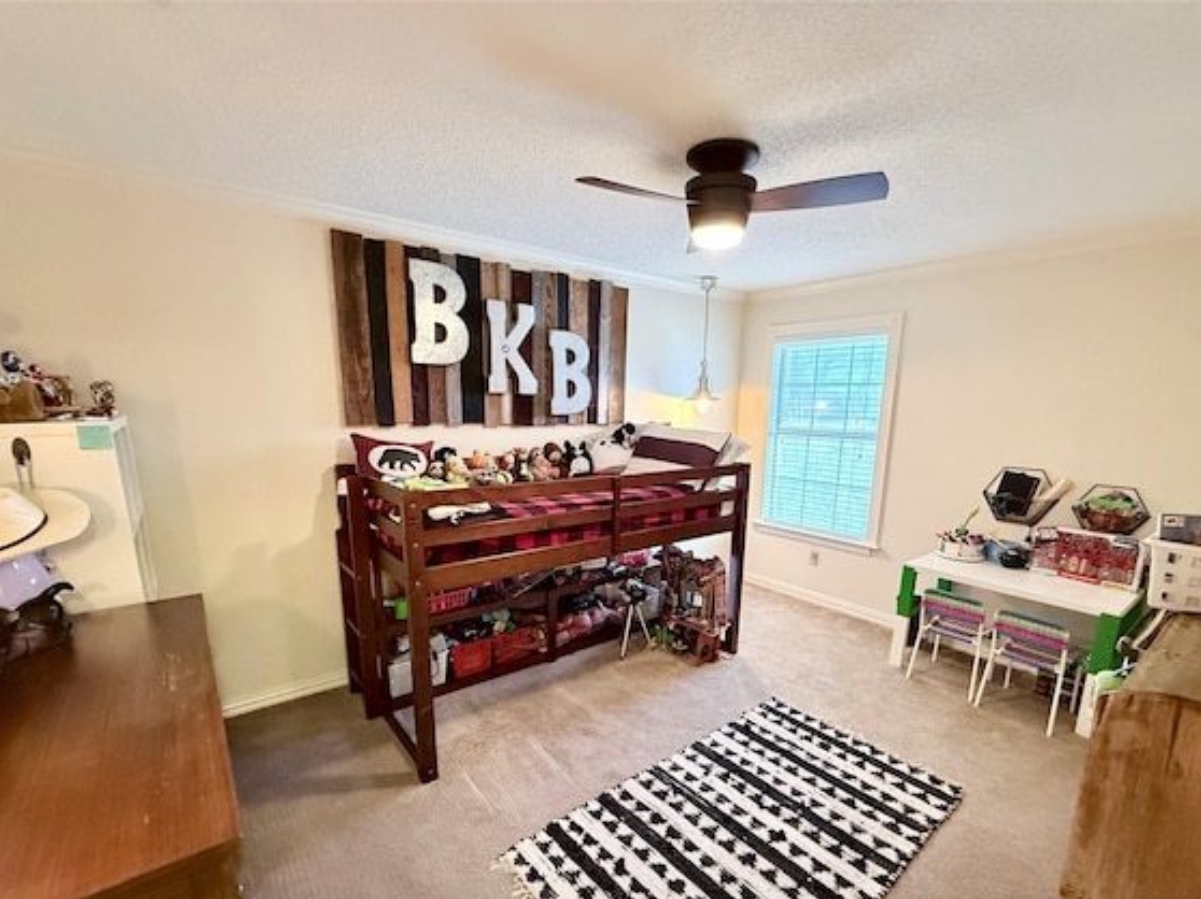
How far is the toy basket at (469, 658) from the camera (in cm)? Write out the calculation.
Edge pixels: (450, 658), (492, 658)
True size ≈ 20.9 cm
Apparent size = 492 - 450 = 42 px
Focal length ≈ 550 px
Distance from the camera = focal length * true size / apparent size = 550 * 20.9 / 42 = 273.7 cm
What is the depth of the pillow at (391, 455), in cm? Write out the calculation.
Edge pixels: (352, 447), (432, 456)
True size ≈ 37.5 cm
Apparent size = sqrt((432 - 352)^2 + (456 - 447)^2) = 81 px
Distance from the camera = focal length * true size / apparent size = 550 * 37.5 / 81 = 254.6 cm
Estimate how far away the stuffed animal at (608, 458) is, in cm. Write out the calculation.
Edge pixels: (590, 457), (632, 457)
True size ≈ 26.4 cm
Apparent size = 632 - 590 = 42 px
Distance from the camera = focal length * true size / apparent size = 550 * 26.4 / 42 = 345.7 cm
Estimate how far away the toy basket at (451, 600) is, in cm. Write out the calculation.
Edge pixels: (428, 602), (475, 595)
True size ≈ 22.8 cm
Apparent size = sqrt((475 - 428)^2 + (602 - 595)^2) = 48 px
Distance from the camera = focal length * true size / apparent size = 550 * 22.8 / 48 = 261.2 cm
